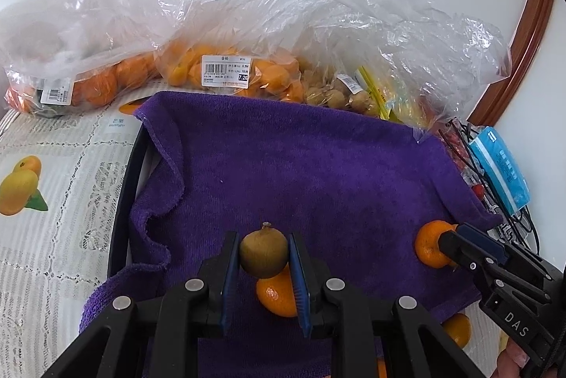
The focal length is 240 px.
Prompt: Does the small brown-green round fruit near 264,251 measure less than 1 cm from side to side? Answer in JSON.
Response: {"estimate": false}

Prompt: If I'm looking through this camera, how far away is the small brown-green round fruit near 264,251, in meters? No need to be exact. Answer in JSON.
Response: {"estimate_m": 0.10}

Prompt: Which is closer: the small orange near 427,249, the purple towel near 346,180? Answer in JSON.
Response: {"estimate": "small orange"}

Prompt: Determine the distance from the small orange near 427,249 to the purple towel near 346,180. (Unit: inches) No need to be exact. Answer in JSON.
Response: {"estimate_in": 4}

